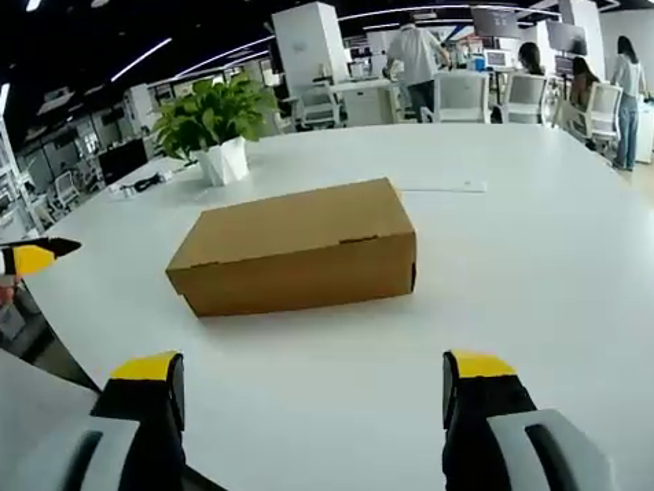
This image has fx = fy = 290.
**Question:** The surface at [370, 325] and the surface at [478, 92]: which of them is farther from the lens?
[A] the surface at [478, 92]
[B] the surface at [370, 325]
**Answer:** A

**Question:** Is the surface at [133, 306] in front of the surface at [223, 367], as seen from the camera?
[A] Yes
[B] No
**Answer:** B

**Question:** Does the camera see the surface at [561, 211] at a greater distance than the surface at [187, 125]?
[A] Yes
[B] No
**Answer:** B

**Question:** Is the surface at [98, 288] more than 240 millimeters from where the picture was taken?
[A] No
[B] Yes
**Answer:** B

